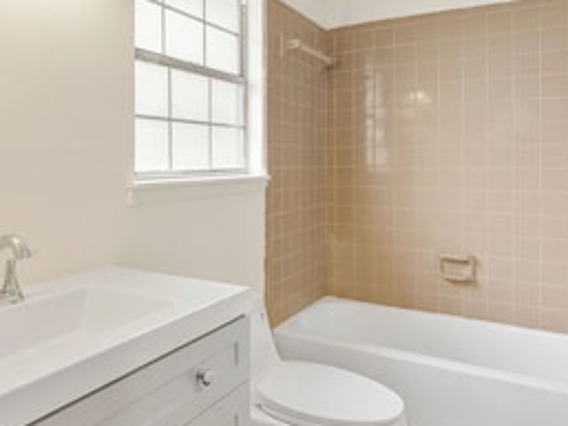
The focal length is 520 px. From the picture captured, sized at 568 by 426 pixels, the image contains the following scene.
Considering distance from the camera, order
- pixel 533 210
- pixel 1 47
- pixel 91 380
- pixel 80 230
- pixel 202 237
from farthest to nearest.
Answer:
pixel 533 210 > pixel 202 237 > pixel 80 230 > pixel 1 47 > pixel 91 380

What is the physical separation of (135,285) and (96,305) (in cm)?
11

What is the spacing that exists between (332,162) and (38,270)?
7.12 ft

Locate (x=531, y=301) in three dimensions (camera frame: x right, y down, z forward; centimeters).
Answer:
(121, 43, 286)

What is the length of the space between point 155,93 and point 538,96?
6.47 feet

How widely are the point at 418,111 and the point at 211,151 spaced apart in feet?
4.49

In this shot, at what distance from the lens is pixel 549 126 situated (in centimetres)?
278

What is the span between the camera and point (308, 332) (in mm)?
2743

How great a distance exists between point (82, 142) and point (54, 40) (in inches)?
11.4

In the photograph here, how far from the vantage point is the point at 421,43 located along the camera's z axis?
2958 millimetres

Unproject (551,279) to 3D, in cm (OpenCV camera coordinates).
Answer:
(128, 31, 282)

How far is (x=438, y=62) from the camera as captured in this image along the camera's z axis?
2.94m

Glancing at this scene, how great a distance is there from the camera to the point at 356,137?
3147mm

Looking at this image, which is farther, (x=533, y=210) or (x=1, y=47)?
(x=533, y=210)

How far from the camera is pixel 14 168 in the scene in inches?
48.1

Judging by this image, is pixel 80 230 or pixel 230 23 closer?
pixel 80 230

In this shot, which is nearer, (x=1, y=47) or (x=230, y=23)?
(x=1, y=47)

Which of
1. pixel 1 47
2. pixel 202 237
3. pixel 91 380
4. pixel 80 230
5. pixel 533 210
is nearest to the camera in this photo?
pixel 91 380

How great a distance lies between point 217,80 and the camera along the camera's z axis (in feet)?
7.20

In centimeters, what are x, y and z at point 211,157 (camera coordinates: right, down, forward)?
(-33, -24, 219)

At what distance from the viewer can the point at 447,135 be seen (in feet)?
9.72

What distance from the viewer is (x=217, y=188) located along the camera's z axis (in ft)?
6.68

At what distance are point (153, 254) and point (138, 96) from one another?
56 centimetres
